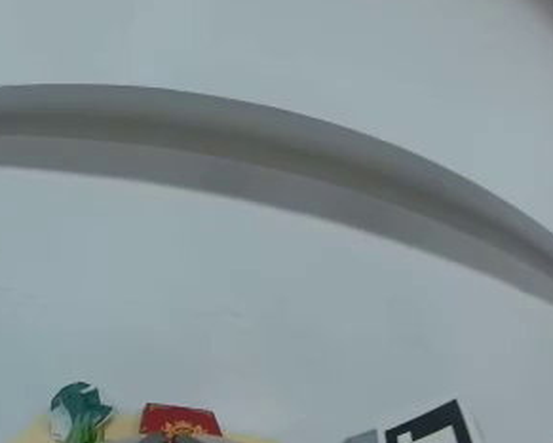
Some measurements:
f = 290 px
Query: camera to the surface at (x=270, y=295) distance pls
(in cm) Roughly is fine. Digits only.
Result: 70
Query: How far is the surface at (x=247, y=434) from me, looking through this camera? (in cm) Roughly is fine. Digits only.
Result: 62
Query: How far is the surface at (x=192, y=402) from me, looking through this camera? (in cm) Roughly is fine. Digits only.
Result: 59
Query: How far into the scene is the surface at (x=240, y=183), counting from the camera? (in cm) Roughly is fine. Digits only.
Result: 73
